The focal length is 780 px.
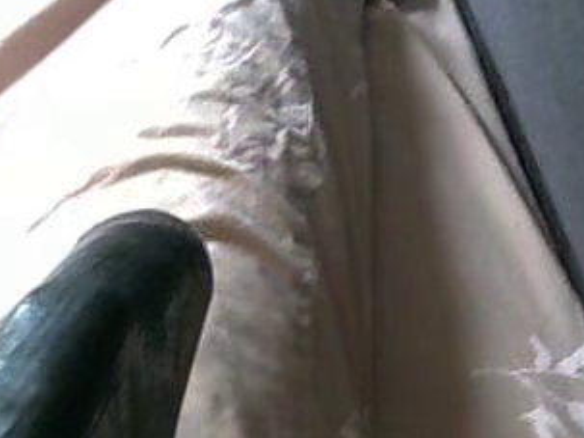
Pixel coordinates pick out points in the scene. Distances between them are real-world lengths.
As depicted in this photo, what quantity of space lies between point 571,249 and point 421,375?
0.111 metres

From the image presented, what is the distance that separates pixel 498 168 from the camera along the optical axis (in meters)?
0.530

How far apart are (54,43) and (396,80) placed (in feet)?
0.839

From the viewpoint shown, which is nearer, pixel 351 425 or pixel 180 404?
pixel 180 404

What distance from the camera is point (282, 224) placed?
1.201 ft

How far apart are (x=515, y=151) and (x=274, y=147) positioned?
21.7 cm

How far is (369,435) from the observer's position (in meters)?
0.386

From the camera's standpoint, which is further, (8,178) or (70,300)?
(8,178)

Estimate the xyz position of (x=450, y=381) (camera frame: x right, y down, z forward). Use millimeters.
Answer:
(87, 90, 415)

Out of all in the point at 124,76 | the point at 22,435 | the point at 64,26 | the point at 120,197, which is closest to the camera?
the point at 22,435

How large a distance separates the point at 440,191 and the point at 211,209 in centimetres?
22.0

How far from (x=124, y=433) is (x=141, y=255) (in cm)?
2.2

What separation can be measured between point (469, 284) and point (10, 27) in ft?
1.134

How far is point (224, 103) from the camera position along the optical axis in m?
0.425

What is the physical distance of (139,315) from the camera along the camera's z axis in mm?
78

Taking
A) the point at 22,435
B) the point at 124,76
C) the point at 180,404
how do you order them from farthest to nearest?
1. the point at 124,76
2. the point at 180,404
3. the point at 22,435

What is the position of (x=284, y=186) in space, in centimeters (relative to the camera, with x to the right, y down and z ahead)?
(-0.3, -1.6, 38.8)

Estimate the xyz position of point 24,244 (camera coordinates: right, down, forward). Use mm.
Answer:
(-118, 12, 369)

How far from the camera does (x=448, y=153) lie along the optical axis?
553mm

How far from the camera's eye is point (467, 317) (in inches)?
17.53

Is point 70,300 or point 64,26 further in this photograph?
point 64,26

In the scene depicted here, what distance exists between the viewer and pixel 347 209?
0.437 m

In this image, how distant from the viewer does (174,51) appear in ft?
1.541
